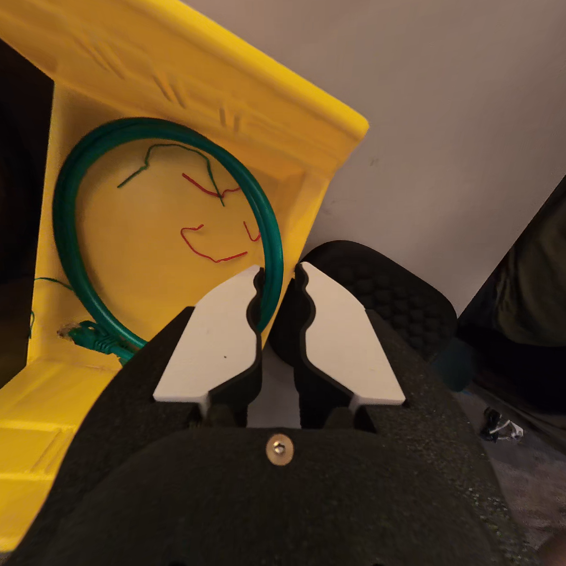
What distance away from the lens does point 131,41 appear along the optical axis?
7.5 centimetres

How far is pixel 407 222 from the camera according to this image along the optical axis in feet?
0.676

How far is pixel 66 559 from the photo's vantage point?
36 millimetres

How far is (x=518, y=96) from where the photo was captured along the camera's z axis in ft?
0.609

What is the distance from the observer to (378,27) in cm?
15.3

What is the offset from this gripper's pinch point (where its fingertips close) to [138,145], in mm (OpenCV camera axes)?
(-89, -77, 3)

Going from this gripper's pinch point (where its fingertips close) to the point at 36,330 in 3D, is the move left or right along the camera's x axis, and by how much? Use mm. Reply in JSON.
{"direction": "left", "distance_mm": 176}

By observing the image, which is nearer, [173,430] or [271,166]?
[173,430]

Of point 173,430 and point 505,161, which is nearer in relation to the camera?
point 173,430

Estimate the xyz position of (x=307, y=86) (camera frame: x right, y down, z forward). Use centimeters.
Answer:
(0.8, -6.3, 7.6)

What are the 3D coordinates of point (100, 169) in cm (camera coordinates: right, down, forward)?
(-11.3, -7.1, 14.7)

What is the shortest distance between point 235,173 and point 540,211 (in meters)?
0.454

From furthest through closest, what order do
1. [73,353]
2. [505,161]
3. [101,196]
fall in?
[505,161]
[73,353]
[101,196]

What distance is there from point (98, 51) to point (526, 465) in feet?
8.944

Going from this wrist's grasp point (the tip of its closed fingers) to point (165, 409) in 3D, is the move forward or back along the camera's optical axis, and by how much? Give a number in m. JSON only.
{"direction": "back", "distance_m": 0.084}

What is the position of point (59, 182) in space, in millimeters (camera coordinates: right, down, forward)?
(-132, -59, 140)

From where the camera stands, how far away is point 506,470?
161.7cm

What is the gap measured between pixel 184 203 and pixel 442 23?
8.30 inches

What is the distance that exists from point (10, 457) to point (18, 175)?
0.158 metres

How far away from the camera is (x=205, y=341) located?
79mm

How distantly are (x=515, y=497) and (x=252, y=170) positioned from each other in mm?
2832

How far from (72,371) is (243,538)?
21.4 cm

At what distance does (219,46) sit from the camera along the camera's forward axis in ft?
0.223

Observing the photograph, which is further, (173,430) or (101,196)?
(101,196)

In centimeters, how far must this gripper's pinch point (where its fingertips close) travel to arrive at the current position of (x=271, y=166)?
6.3

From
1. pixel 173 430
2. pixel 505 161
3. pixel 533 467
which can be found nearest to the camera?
pixel 173 430

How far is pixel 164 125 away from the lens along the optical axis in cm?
12.9
